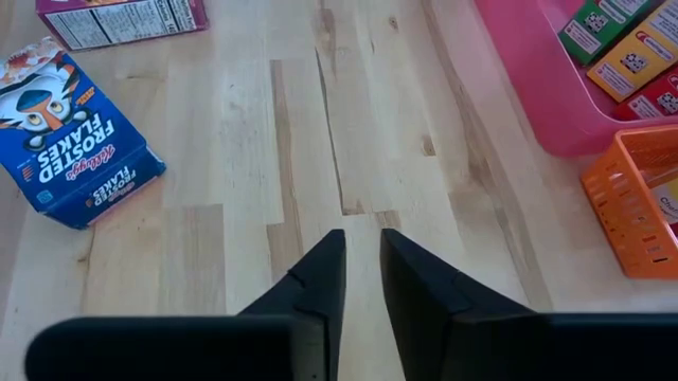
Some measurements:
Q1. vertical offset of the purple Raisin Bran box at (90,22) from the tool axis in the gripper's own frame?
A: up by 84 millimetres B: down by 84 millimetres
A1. A

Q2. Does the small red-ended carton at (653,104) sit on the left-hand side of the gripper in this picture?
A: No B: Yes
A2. A

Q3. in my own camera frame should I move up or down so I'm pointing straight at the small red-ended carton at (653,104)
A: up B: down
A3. A

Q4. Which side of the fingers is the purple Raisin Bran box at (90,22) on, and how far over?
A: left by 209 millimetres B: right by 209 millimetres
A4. A

